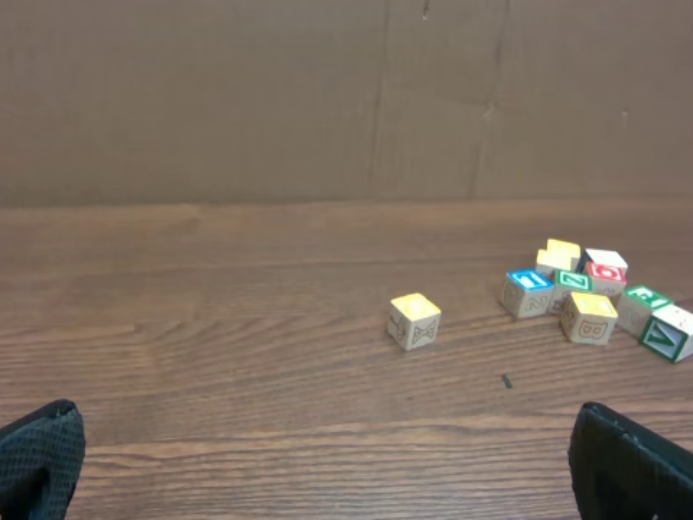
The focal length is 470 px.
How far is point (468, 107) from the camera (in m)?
0.60
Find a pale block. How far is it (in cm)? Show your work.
Location: (413, 311)
Edges: (387, 328), (441, 312)
Apparent span = √((441 - 387)² + (328 - 312)²) = 56 px
Actual span ≈ 4.5 cm
Depth = focal length · actual span / apparent span = 470 · 4.5 / 56 = 37.8 cm
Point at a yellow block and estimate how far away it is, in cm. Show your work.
Location: (594, 304)
Edges: (575, 302), (613, 307)
Apparent span = √((613 - 575)² + (307 - 302)²) = 38 px
Actual span ≈ 3.1 cm
Depth = focal length · actual span / apparent span = 470 · 3.1 / 38 = 38.3 cm
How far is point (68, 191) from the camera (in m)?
0.60
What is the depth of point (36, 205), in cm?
59.7
